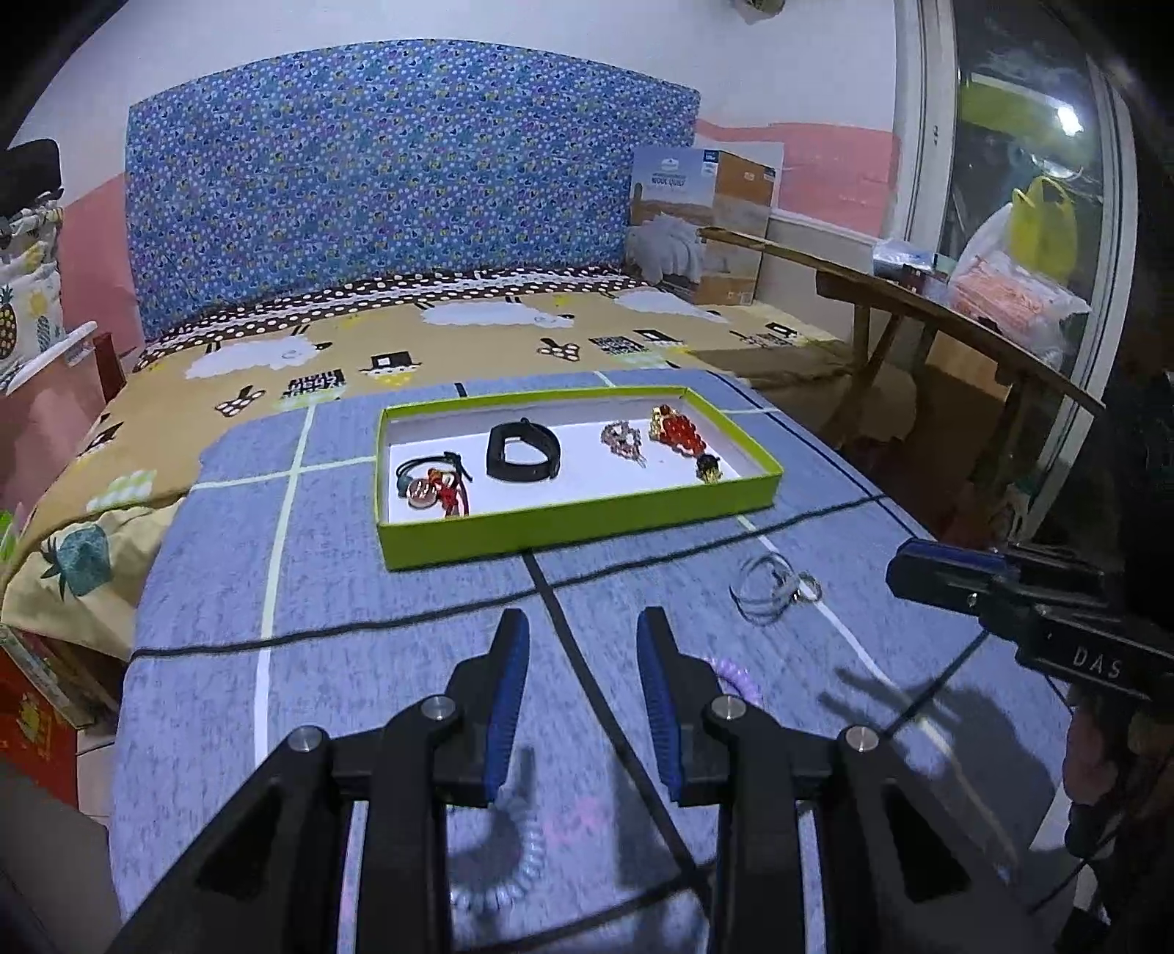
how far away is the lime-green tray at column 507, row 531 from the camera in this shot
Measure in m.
0.251 m
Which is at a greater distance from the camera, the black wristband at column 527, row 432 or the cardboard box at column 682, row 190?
the cardboard box
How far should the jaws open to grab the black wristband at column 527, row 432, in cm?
5.4 cm
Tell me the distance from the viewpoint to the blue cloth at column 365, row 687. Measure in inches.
7.1 in
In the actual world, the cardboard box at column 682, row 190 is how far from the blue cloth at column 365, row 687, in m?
1.468 m
